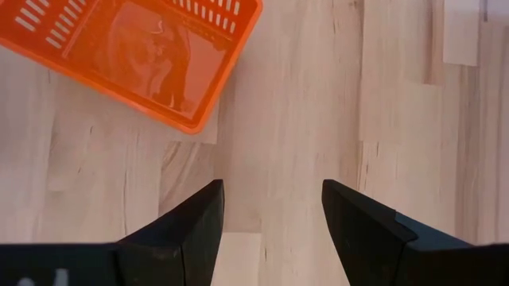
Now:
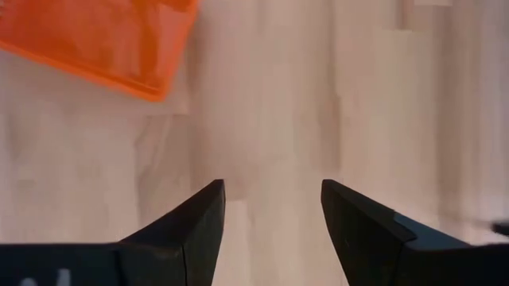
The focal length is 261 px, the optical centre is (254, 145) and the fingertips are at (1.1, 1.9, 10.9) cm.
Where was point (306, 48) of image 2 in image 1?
[334, 93]
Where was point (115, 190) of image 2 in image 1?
[138, 208]
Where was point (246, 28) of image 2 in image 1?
[279, 71]
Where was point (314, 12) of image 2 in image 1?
[345, 61]
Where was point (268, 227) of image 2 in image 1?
[281, 261]
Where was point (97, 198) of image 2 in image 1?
[120, 213]
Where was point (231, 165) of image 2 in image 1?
[250, 192]
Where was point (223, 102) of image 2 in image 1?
[249, 135]
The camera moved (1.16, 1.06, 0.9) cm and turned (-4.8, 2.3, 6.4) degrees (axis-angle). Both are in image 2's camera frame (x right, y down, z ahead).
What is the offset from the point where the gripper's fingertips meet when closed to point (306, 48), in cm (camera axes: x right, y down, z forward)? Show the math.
Same point in image 1: (334, 93)
Lens distortion: small, but there's too little parallax to triangulate reliably
Estimated depth ≈ 23.8 cm
Right of the camera = (x − centre x) × depth ÷ focal length = (306 − 254) × 23.8 ÷ 261 = 4.7 cm
Down from the camera = (y − centre y) × depth ÷ focal length = (48 − 145) × 23.8 ÷ 261 = -8.8 cm
Offset = (right, down, depth) − fingertips = (4.7, -8.8, 23.8) − (1.1, 1.9, 10.9) = (3.6, -10.7, 12.9) cm
Between the fingers? no
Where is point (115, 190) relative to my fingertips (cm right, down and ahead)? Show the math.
Same point in image 1: (138, 208)
Lens distortion: small
With the camera's turn undone = (138, 208) rotated by (4.8, -2.3, -6.4) degrees = (134, 199)
Parallax in x = 134 − 115 = 19 px
Pixels from centre = 134 − 254 = -120 px
Depth = (focal length × move right − pixels from centre × move ahead) ÷ parallax = (261 × 1.16 − (-120) × 0.9) ÷ 19 = (302.76 − (-108)) ÷ 19 = 410.76 ÷ 19 = 21.6 cm
Right of the camera = (x − centre x) × depth ÷ focal length = (115 − 254) × 21.6 ÷ 261 = -11.5 cm
Down from the camera = (y − centre y) × depth ÷ focal length = (190 − 145) × 21.6 ÷ 261 = 3.7 cm
Offset = (right, down, depth) − fingertips = (-11.5, 3.7, 21.6) − (1.1, 1.9, 10.9) = (-12.6, 1.8, 10.7) cm
Between the fingers? no
